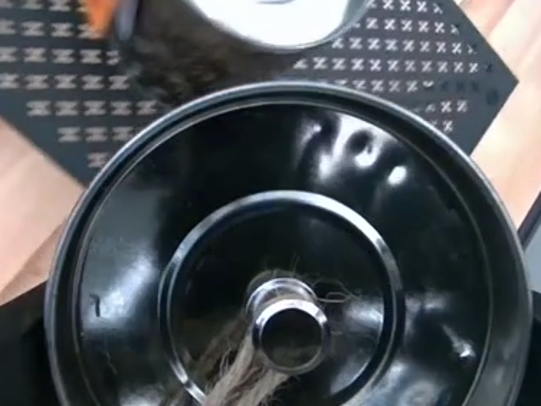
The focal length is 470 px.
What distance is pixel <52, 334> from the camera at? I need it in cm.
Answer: ~7.0cm
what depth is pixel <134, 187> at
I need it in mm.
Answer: ~81mm
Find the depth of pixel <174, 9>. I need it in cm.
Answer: ~13.1cm
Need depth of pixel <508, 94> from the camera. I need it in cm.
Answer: ~29.8cm
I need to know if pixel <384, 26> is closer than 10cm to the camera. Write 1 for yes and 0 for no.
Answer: 0
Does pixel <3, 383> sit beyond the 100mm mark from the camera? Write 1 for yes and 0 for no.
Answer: 0
